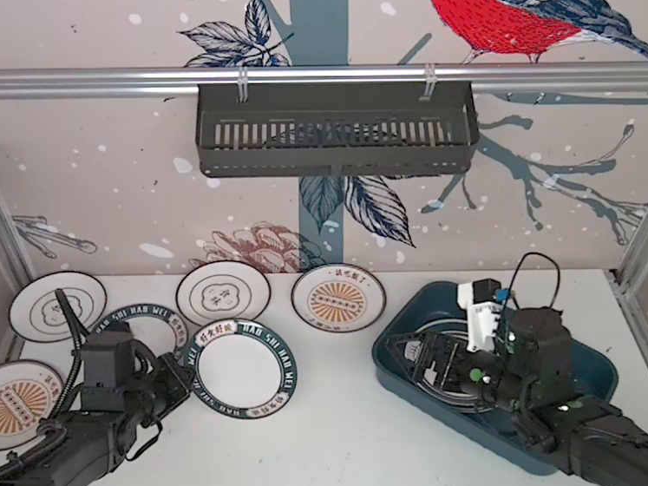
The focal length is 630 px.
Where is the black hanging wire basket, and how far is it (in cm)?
(241, 130), 95.3 cm
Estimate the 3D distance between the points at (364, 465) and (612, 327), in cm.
55.4
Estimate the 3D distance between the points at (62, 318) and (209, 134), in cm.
46.4
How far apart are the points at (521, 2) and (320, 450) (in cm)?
71.7
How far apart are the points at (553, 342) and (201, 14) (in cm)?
66.1
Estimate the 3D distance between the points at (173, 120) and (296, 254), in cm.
35.0
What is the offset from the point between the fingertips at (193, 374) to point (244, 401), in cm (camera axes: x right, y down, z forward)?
7.5, 4.2, 1.2
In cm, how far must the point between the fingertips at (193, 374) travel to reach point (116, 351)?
22.3
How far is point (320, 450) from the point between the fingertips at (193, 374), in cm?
23.1
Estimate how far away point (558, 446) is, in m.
0.640
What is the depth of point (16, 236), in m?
1.191
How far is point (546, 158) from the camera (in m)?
1.080
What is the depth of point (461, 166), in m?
0.922
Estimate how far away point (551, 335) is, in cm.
65.5
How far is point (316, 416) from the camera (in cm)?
102.2
